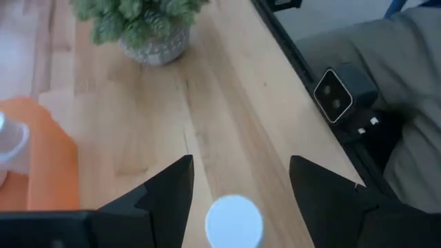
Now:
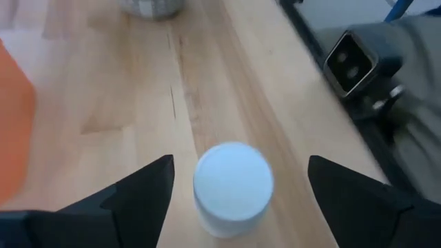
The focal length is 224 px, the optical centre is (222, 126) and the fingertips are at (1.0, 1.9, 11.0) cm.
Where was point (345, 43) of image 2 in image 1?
[328, 78]
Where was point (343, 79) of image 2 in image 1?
[330, 109]
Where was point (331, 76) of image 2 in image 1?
[319, 104]
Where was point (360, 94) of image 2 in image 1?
[346, 121]
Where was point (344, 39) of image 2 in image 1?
[327, 74]
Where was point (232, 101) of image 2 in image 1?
[235, 136]
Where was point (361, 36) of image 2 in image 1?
[340, 73]
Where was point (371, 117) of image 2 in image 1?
[358, 140]
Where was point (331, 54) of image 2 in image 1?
[318, 86]
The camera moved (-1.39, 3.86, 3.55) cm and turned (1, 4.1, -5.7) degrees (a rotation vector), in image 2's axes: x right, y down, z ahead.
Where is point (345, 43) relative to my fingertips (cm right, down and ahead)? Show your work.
Same point in image 1: (328, 78)
Lens distortion: small
Without the rotation = (328, 78) rotated by (-1, -4.1, 5.7) degrees = (313, 93)
Parallax in y = 93 − 43 = 50 px
Pixels from centre = 93 − 126 = -33 px
Depth = (focal length × move down − pixels from centre × move ahead) / parallax = (224 × 3.86 − (-33) × 3.55) / 50 = (864.64 − (-117.15)) / 50 = 981.79 / 50 = 19.6 cm
Right of the camera = (x − centre x) × depth / focal length = (345 − 222) × 19.6 / 224 = 10.8 cm
Down from the camera = (y − centre y) × depth / focal length = (43 − 126) × 19.6 / 224 = -7.3 cm
Offset = (right, down, depth) − fingertips = (10.8, -7.3, 19.6) − (1.0, 1.9, 11.0) = (9.8, -9.2, 8.6) cm
Would the fingertips close on that exact spot? no
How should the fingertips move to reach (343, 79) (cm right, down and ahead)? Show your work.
Same point in image 1: (330, 109)
Lens distortion: small
Without the rotation = (330, 109) rotated by (-1, -4.1, 5.7) degrees = (312, 123)
Parallax in y = 123 − 79 = 44 px
Pixels from centre = 123 − 126 = -3 px
Depth = (focal length × move down − pixels from centre × move ahead) / parallax = (224 × 3.86 − (-3) × 3.55) / 44 = (864.64 − (-10.65)) / 44 = 875.29 / 44 = 19.9 cm
Right of the camera ≈ 10.9 cm
Down from the camera ≈ -4.2 cm
Offset = (right, down, depth) − fingertips = (10.9, -4.2, 19.9) − (1.0, 1.9, 11.0) = (9.9, -6.1, 8.9) cm
Would the fingertips close on that exact spot? no
